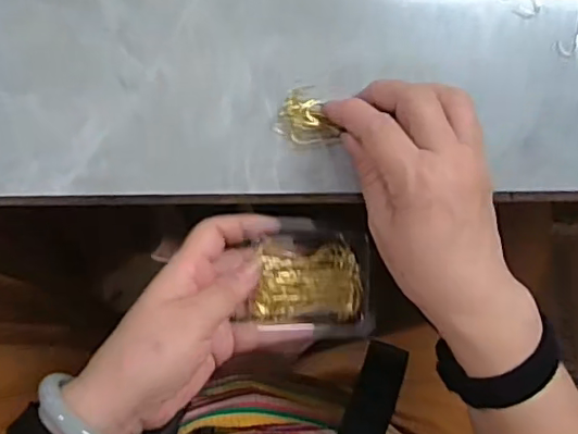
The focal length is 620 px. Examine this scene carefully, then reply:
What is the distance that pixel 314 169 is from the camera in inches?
14.54

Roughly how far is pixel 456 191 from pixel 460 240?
0.083 feet

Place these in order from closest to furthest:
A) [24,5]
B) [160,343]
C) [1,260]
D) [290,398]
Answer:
[160,343], [24,5], [290,398], [1,260]

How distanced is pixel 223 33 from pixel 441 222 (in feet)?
0.547

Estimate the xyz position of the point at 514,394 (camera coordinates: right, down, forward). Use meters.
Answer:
(0.126, 0.099, 0.343)

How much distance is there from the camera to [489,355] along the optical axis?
1.096ft

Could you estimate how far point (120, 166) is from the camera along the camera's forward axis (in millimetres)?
350

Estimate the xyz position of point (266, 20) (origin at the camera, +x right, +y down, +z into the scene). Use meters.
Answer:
(-0.013, -0.115, 0.374)

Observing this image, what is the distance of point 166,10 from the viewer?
0.364 m

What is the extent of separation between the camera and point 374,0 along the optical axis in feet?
1.254

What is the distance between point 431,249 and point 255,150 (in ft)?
0.381

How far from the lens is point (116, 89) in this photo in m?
0.354

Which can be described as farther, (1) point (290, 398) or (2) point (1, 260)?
(2) point (1, 260)

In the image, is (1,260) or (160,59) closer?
(160,59)

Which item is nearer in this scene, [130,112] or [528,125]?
[130,112]

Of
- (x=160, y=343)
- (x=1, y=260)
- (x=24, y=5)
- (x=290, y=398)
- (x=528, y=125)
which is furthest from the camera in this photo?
(x=1, y=260)

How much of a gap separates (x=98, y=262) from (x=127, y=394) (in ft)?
1.070

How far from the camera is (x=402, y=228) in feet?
1.086

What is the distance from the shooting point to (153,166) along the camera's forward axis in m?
0.353

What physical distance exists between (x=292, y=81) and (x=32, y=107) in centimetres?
14.8

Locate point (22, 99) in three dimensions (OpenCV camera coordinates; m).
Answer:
(-0.148, -0.064, 0.346)

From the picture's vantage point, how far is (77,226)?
60.2cm

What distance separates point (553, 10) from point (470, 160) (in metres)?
0.140
